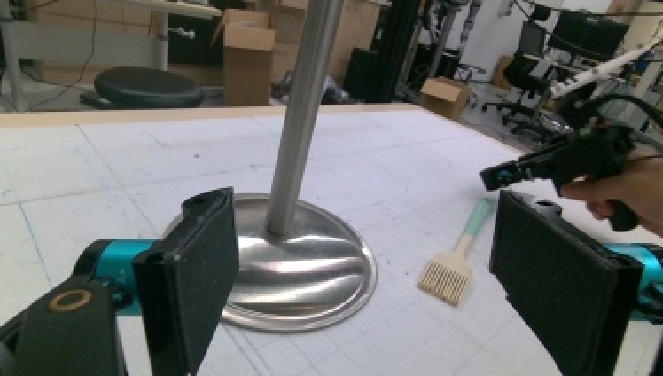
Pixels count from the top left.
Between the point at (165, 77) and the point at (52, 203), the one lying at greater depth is the point at (165, 77).
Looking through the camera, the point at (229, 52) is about 221 centimeters away.
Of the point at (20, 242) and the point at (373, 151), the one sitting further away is the point at (373, 151).
